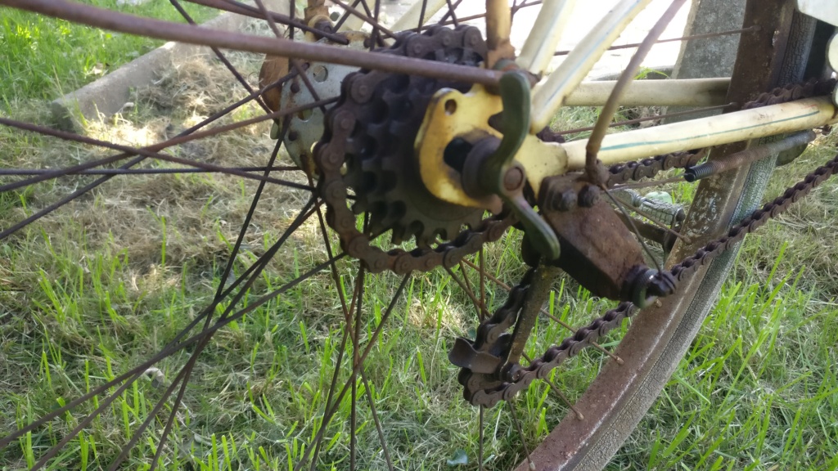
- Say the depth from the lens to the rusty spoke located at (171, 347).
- Roughly 0.472 meters.
